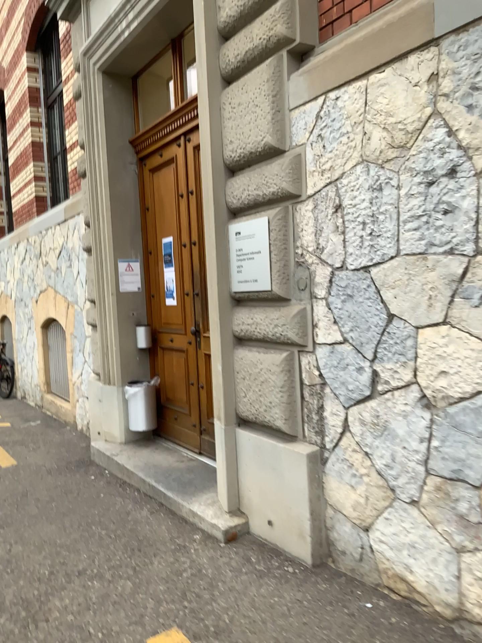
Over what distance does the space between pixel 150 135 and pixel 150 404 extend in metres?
2.44

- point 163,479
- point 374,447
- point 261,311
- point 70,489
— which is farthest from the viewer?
point 70,489

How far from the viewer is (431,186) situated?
2117 mm

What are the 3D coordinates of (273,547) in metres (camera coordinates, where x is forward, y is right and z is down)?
(3.03, 0.19, 1.32)

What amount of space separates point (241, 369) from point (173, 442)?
1.92 m

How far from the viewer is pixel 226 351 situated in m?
3.30

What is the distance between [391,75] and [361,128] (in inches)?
9.7

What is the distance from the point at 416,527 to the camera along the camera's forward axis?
229 cm

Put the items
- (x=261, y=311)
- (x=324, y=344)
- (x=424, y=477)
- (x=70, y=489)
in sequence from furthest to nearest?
(x=70, y=489) > (x=261, y=311) > (x=324, y=344) > (x=424, y=477)

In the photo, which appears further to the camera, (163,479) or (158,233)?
(158,233)

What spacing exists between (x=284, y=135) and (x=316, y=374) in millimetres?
1263

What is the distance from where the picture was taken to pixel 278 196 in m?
2.87

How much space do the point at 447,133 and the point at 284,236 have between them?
103 cm

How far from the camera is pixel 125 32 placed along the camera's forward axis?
4.25 meters

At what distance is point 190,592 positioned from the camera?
2662 millimetres

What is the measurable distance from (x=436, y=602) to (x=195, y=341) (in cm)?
260

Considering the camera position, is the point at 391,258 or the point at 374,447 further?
the point at 374,447

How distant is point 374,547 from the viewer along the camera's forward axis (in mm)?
2514

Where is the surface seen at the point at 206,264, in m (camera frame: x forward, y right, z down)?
(3.30, -0.21, -0.31)

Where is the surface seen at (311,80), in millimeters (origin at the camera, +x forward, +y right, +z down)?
(2641, 352, -1156)

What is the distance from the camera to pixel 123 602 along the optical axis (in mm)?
2629

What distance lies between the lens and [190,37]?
406cm

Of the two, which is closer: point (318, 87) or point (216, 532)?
point (318, 87)
